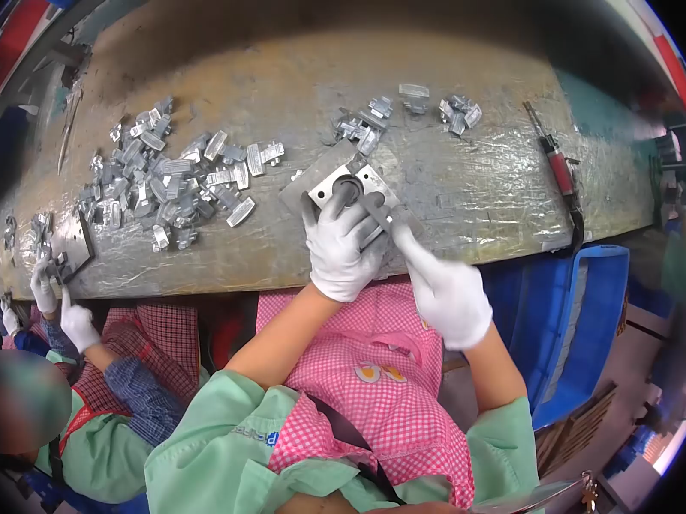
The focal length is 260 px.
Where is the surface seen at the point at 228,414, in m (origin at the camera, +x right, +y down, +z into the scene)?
(-0.116, 0.166, 0.220)

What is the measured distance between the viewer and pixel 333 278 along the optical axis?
0.300 metres

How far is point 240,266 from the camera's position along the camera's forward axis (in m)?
0.366

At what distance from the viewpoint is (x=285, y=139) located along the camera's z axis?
0.345 meters

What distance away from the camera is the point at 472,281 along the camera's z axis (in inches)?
9.94

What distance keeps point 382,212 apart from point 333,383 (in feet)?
0.683

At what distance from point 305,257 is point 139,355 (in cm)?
50.9

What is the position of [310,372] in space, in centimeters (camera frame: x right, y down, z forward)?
(-4.3, 16.3, 34.4)

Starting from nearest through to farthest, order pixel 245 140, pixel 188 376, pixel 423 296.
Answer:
1. pixel 423 296
2. pixel 245 140
3. pixel 188 376

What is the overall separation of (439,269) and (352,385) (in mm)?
157

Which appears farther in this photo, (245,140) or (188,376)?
(188,376)

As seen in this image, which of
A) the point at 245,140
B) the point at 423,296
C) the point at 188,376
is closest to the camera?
the point at 423,296

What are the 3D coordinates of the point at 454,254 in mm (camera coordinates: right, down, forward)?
(170, -4, 376)

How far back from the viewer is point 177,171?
12.04 inches

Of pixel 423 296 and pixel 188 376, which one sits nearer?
pixel 423 296

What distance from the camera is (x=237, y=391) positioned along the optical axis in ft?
0.850

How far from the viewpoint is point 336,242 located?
288 mm

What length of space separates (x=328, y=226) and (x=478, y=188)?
0.248m

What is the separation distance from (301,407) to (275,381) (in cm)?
12.6

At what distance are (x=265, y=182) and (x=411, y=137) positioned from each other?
222 millimetres

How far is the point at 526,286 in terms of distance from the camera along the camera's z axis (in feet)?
1.945

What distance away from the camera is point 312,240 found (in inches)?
12.64
